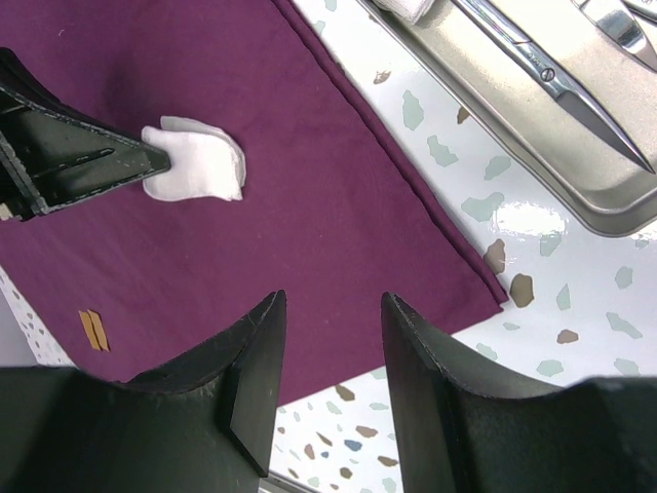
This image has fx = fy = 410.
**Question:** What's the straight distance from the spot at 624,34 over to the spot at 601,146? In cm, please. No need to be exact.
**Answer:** about 4 centimeters

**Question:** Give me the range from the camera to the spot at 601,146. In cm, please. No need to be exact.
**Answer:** about 17 centimeters

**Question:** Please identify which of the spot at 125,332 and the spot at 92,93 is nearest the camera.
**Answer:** the spot at 92,93

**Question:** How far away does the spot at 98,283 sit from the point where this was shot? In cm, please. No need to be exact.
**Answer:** about 46 centimeters

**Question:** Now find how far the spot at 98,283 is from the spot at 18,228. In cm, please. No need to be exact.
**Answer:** about 16 centimeters

